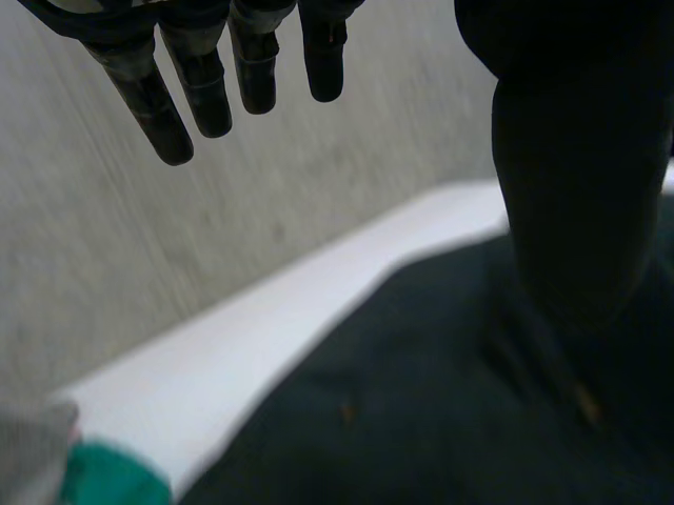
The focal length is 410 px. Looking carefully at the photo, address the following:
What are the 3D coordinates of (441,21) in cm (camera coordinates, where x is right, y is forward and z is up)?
(24.7, 97.9, 56.0)

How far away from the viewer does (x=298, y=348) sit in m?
0.466

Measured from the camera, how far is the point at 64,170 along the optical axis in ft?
1.915

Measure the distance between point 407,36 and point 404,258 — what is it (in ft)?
1.914

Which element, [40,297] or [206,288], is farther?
[206,288]

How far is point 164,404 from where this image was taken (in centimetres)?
45.1

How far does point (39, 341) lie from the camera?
1.908 ft

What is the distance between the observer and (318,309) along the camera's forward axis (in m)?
0.549

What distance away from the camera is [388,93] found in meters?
0.905

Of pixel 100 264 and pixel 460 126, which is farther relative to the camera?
pixel 460 126

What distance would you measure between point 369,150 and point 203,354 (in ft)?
1.803

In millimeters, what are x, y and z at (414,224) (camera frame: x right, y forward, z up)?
(142, 771, 59)

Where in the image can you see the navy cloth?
(442, 411)

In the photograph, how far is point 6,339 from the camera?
561 millimetres

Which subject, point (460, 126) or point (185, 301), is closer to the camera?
point (185, 301)

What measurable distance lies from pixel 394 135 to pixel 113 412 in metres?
0.745

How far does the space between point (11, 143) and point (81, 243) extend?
0.155 meters

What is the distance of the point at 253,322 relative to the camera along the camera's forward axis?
589mm
